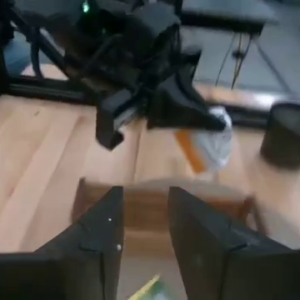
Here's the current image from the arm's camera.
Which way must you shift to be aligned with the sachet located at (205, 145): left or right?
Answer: Right
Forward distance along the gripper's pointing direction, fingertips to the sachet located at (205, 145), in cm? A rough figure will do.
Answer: 18 centimetres
